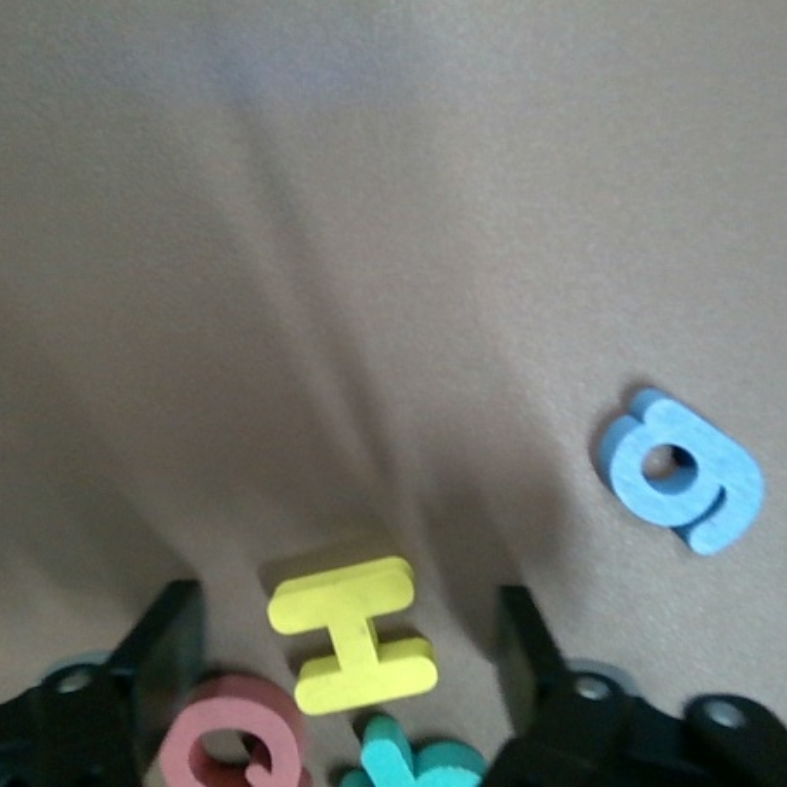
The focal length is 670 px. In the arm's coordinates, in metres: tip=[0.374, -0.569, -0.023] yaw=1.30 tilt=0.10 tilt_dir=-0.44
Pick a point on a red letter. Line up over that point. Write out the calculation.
Red letter: at (237, 744)
Going straight down, the gripper lands at: (350, 632)
Gap right in the picture ~ -0.026 m
Gap up in the picture ~ -0.022 m
Picture right, in the arm's axes = (cos(yaw), sin(yaw)) = (cos(1.30), sin(1.30)) = (0.267, 0.964)
Picture up, in the arm's axes = (-sin(yaw), cos(yaw)) = (-0.964, 0.267)
Move = gap right * picture right + gap up * picture up = -0.026 * (0.267, 0.964) + (-0.022) * (-0.964, 0.267) = (0.014, -0.031) m
New position = tip + move = (0.374, -0.569) + (0.014, -0.031) = (0.388, -0.600) m
Length of the move = sqrt(0.014**2 + (-0.031)**2) = 0.034 m
Lined up already (within 0.02 m)? 0.034 >= 0.02, so no
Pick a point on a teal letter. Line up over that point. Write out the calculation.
Teal letter: at (412, 763)
Going straight down, the gripper lands at: (350, 632)
Gap right in the picture ~ 0.015 m
Gap up in the picture ~ -0.023 m
Picture right, in the arm's axes = (cos(yaw), sin(yaw)) = (cos(1.30), sin(1.30)) = (0.267, 0.964)
Picture up, in the arm's axes = (-sin(yaw), cos(yaw)) = (-0.964, 0.267)
Move = gap right * picture right + gap up * picture up = 0.015 * (0.267, 0.964) + (-0.023) * (-0.964, 0.267) = (0.026, 0.008) m
New position = tip + move = (0.374, -0.569) + (0.026, 0.008) = (0.400, -0.561) m
Length of the move = sqrt(0.026**2 + 0.008**2) = 0.027 m
Lined up already (within 0.02 m)? 0.027 >= 0.02, so no
